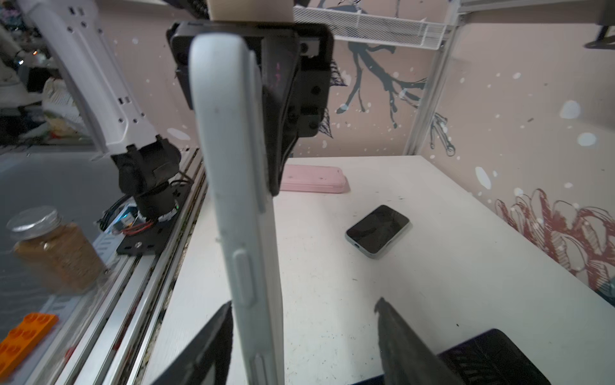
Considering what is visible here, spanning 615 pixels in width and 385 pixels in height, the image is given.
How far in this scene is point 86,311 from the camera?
294 mm

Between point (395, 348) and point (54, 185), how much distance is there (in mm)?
767

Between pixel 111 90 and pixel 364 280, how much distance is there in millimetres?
477

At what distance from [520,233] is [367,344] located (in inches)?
18.79

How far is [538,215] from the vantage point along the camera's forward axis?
469 millimetres

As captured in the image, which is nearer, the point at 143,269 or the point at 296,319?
the point at 296,319

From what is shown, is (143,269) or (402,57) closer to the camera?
(143,269)

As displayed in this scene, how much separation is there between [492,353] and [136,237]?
1.891ft

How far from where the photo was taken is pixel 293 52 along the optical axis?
0.401ft

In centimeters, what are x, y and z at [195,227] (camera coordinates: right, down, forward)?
(-22.4, 7.1, 43.8)

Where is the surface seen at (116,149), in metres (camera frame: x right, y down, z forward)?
(-0.299, -0.060, 0.340)

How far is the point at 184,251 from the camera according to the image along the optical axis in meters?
0.40

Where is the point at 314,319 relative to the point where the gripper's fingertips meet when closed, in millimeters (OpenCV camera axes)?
(12, 122, 214)

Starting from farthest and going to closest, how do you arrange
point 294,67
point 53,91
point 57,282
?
1. point 53,91
2. point 57,282
3. point 294,67

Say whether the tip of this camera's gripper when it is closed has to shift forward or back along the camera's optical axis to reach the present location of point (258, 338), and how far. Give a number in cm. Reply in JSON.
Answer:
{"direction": "back", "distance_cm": 3.0}

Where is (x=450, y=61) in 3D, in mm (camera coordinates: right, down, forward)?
(450, -371, 669)

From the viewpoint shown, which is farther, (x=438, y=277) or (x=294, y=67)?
(x=438, y=277)

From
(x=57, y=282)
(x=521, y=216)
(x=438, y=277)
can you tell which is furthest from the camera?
(x=521, y=216)

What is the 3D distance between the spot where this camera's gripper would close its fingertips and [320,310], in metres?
0.25

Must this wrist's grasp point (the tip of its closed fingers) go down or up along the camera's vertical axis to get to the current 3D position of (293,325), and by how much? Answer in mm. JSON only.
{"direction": "down", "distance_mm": 126}

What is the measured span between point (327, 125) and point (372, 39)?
261 millimetres

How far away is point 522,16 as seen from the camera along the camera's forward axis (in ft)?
1.59

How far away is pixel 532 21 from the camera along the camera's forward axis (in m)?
0.47

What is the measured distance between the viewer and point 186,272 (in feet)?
1.17

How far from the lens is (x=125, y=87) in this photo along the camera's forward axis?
332 millimetres

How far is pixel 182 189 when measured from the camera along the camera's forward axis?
1.701 ft

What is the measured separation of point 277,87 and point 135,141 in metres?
0.35
